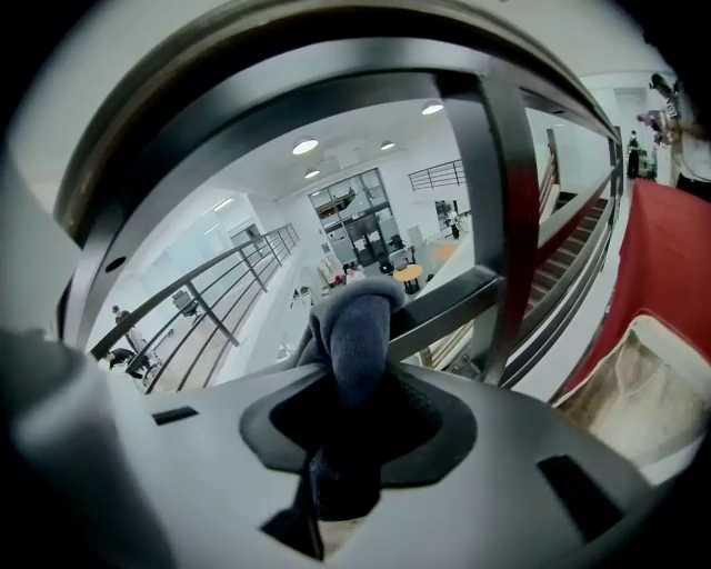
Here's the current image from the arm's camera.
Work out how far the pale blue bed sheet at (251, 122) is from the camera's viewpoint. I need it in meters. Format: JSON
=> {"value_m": null}
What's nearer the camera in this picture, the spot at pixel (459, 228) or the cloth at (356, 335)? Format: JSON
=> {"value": "cloth at (356, 335)"}
